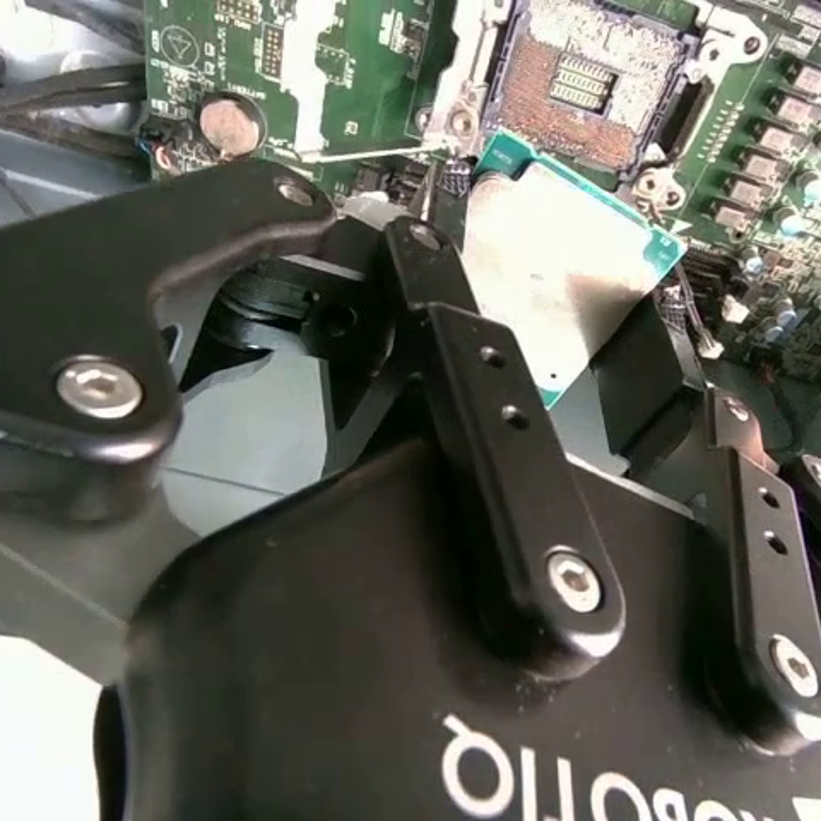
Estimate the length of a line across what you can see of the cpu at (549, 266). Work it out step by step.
Physical span: about 4.4 cm
Edges: (468, 196), (618, 326)
Span in the image = sqrt((618 - 468)^2 + (326 - 196)^2) = 198 px
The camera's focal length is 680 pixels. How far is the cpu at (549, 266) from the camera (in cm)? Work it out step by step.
Depth = focal length * physical span / span in the image = 680 * 4.4 / 198 = 15.1 cm
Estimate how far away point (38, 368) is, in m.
0.061
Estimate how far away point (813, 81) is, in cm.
21.9
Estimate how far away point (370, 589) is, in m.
0.066
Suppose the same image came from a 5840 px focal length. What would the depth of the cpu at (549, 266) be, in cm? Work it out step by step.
Depth = focal length * physical span / span in the image = 5840 * 4.4 / 198 = 129.8 cm
